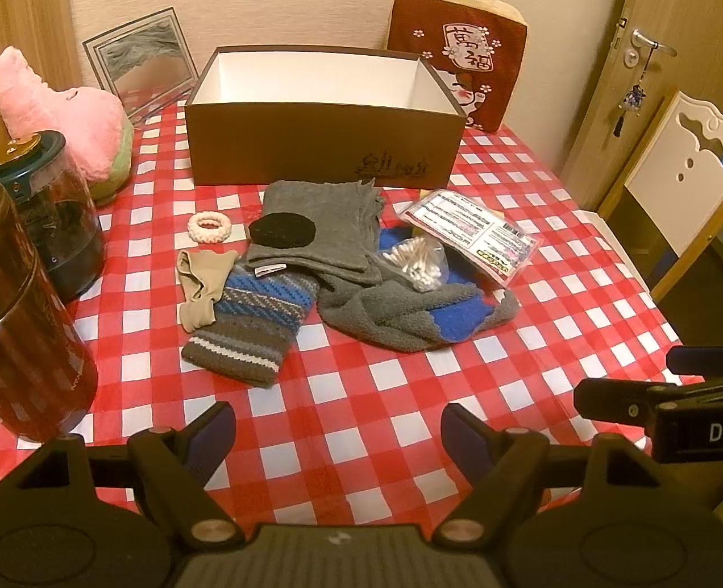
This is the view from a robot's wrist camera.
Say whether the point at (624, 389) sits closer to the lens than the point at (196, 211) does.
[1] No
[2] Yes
2
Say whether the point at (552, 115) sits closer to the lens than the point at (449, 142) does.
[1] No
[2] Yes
1
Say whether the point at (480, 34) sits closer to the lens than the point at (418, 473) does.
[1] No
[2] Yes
1
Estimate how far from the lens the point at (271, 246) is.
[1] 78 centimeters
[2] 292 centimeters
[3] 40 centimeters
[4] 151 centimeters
3
